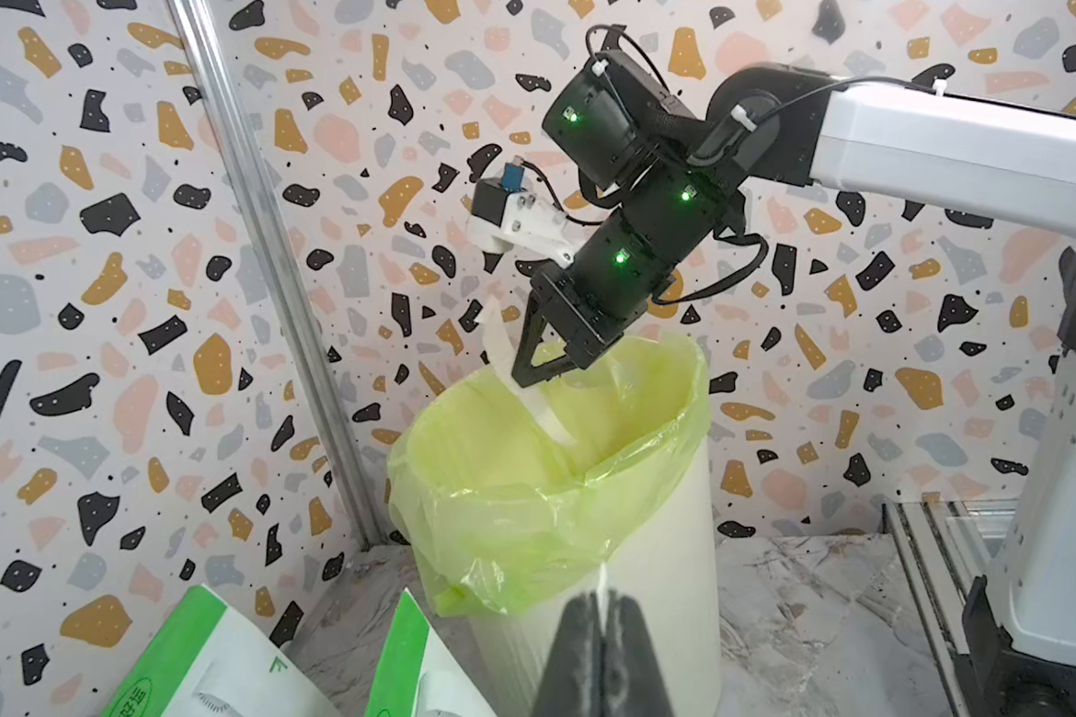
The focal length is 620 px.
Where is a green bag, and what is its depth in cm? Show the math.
Position in the image: (518, 510)
Edge pixels: (404, 534), (707, 398)
Span in pixels = sqrt((707 - 404)^2 + (534 - 398)^2) = 332 px
True span: about 24.2 cm
Distance from the camera = focal length * true span / span in pixels = 620 * 24.2 / 332 = 45.2 cm
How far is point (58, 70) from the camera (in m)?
0.58
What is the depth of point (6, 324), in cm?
52.6
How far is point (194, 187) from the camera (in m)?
0.71
